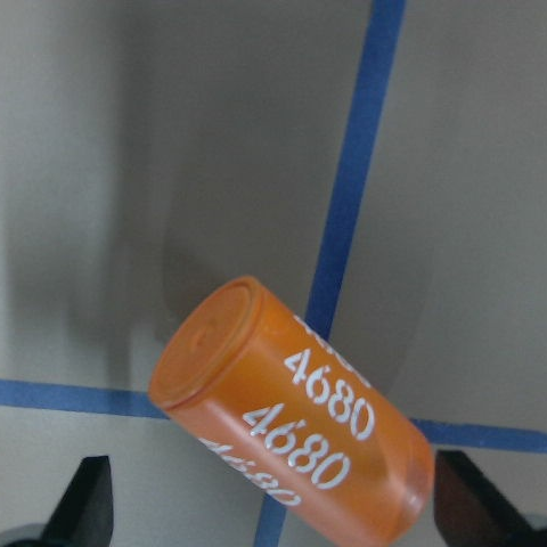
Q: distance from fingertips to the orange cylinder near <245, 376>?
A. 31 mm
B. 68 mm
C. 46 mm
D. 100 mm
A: C.
